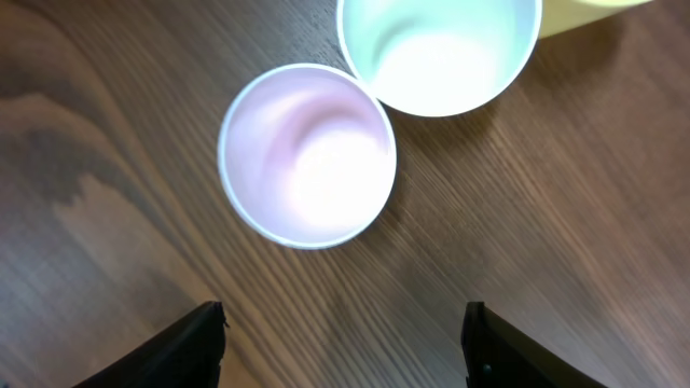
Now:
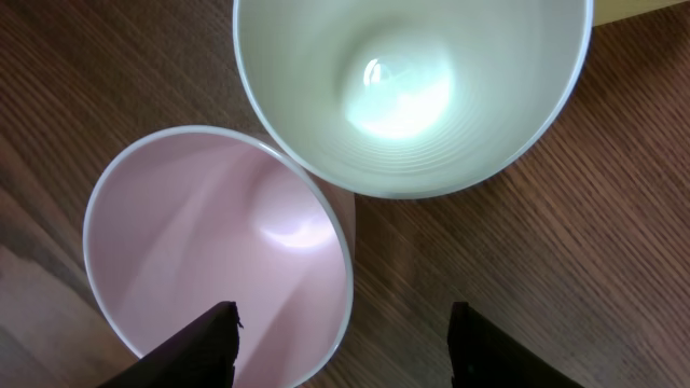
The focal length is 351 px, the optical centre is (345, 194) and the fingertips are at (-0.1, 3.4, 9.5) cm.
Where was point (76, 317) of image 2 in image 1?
[145, 237]
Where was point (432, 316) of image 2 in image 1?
[430, 245]
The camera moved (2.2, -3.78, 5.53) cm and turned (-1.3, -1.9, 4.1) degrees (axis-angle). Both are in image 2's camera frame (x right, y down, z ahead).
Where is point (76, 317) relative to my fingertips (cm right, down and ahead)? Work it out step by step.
In image 1: (145, 237)
Lens distortion: small
With the camera's turn undone = (145, 237) rotated by (1.3, 1.9, -4.1) degrees = (164, 242)
Disparity in x = 164 - 76 = 88 px
Pixels from centre = 164 - 345 = -181 px
Depth = (focal length * move right - pixels from centre * move ahead) / disparity = (351 * 2.2 - (-181) * 5.53) / 88 = (772.2 - (-1000.93)) / 88 = 1773.13 / 88 = 20.1 cm
Right of the camera ≈ -15.7 cm
Down from the camera ≈ 7.1 cm
From the fingertips = (right, down, depth) - fingertips = (-15.7, 7.1, 20.1) - (-0.1, 3.4, 9.5) = (-15.6, 3.7, 10.6) cm
Between the fingers? no
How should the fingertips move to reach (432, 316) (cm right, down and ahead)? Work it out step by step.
In image 1: (430, 245)
Lens distortion: small
With the camera's turn undone = (430, 245) rotated by (1.3, 1.9, -4.1) degrees = (445, 231)
Disparity in y = 231 - 316 = -85 px
Pixels from centre = 231 - 194 = 37 px
Depth = (focal length * move down - pixels from centre * move ahead) / disparity = (351 * (-3.78) - 37 * 5.53) / (-85) = (-1326.78 - 204.61) / (-85) = -1531.39 / (-85) = 18.0 cm
Right of the camera = (x - centre x) * depth / focal length = (432 - 345) * 18.0 / 351 = 4.5 cm
Down from the camera = (y - centre y) * depth / focal length = (316 - 194) * 18.0 / 351 = 6.3 cm
From the fingertips = (right, down, depth) - fingertips = (4.5, 6.3, 18.0) - (-0.1, 3.4, 9.5) = (4.6, 2.9, 8.5) cm
Between the fingers? no
